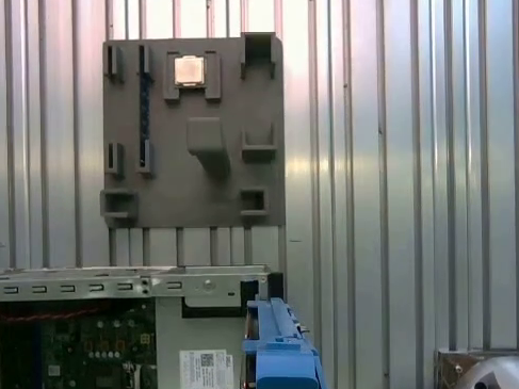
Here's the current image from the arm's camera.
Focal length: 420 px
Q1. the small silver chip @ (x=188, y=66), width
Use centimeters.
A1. roughly 3.3 cm

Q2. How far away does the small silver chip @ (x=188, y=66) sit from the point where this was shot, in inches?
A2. roughly 18.6 in

